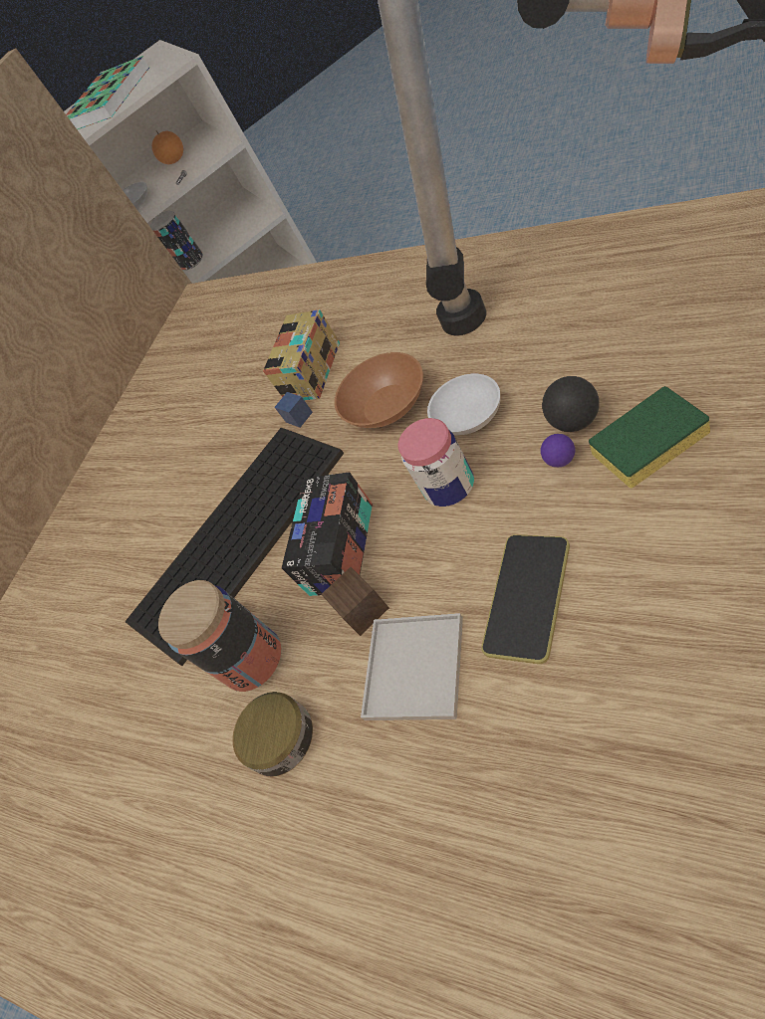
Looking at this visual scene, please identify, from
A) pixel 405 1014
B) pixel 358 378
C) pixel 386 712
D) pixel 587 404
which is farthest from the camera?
pixel 358 378

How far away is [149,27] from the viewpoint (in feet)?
10.140

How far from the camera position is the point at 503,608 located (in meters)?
0.774

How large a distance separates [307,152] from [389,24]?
260.3 centimetres

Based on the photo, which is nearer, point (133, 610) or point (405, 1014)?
point (405, 1014)

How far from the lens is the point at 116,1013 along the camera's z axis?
70.4 centimetres

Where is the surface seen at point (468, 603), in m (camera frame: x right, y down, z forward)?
(0.096, 0.105, 0.804)

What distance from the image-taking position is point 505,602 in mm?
777

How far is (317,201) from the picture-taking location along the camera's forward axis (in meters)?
2.827

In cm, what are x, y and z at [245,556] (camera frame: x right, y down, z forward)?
(-18.3, 6.3, 96.2)

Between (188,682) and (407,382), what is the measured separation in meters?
0.505

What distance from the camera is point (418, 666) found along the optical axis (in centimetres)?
78.2

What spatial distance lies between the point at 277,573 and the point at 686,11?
0.766 metres

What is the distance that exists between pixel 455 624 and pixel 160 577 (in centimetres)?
44.5

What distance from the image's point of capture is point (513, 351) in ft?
3.276

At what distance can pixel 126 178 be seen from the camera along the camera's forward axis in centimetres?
171.0

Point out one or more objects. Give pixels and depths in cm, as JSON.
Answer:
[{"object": "phone", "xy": [526, 599], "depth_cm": 76.9}, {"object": "jar", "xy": [435, 462], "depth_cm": 82.7}]

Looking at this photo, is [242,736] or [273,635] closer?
[242,736]
